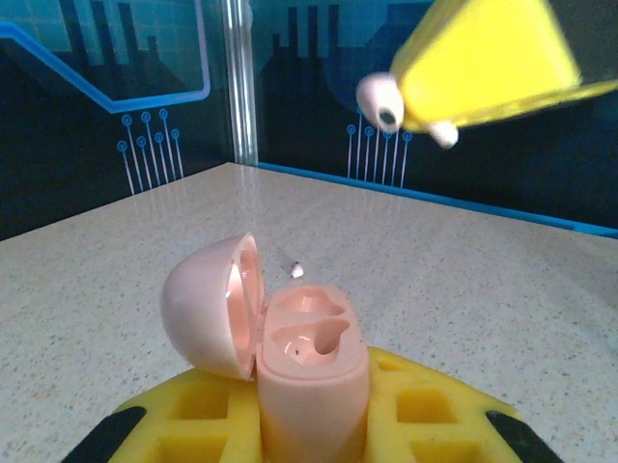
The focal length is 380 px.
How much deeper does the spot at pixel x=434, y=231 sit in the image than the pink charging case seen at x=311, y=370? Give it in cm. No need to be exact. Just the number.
46
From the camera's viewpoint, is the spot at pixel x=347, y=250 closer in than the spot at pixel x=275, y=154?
yes
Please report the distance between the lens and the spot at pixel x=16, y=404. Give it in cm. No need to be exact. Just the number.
27
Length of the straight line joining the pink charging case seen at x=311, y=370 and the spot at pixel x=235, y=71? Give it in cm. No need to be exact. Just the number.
80
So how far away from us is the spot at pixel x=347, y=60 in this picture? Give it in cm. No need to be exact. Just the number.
67
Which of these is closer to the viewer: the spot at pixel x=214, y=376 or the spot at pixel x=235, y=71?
spot at pixel x=214, y=376
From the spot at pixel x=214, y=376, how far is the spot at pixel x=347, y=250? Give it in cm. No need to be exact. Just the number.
41
